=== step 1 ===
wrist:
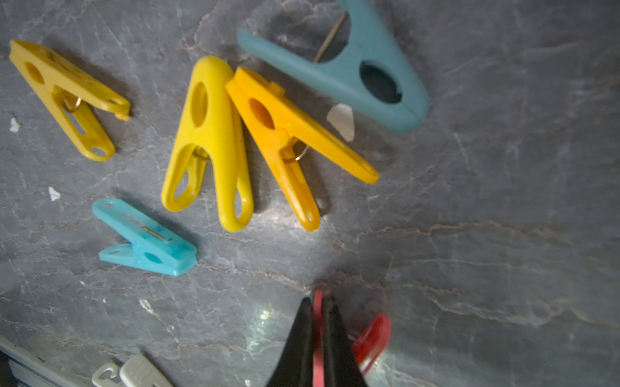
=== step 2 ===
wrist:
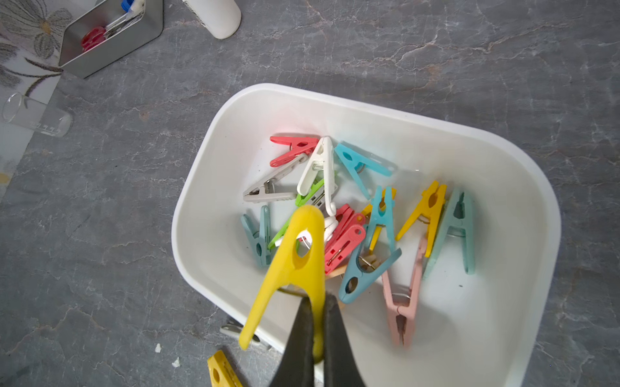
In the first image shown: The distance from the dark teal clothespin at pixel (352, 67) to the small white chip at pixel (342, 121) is 2.0 cm.
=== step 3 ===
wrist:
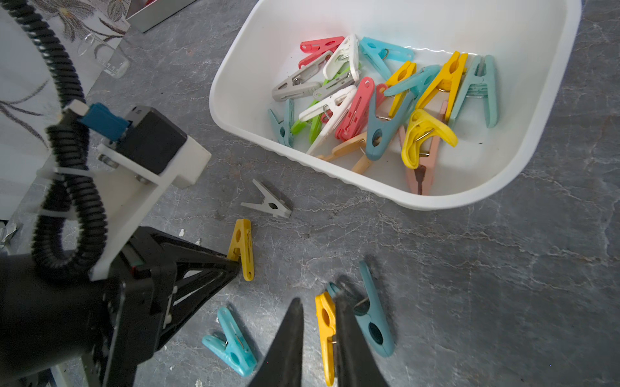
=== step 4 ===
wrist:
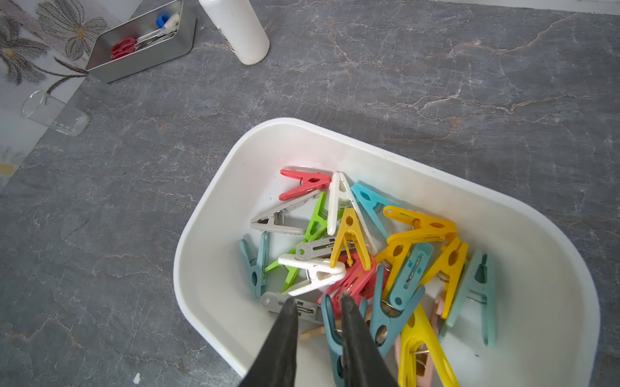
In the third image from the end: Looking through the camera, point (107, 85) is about 37.5 cm away.
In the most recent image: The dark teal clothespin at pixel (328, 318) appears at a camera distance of 16.5 cm.
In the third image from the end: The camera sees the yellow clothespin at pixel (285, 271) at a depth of 8.5 cm.
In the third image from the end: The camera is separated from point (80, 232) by 32.3 cm.
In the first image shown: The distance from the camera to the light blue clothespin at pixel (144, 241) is 10.3 cm.
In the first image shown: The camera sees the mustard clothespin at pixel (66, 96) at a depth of 10.0 cm.
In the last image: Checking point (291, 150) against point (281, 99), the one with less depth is point (291, 150).
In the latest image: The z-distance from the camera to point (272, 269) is 20.9 cm.
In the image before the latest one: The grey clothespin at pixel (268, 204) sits 21.4 cm from the camera.
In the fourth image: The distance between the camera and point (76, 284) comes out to 28.4 cm.
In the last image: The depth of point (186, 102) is 33.3 cm.
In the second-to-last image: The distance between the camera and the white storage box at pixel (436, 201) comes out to 11.2 cm.
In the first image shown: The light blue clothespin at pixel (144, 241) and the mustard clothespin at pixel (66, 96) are 7.0 cm apart.
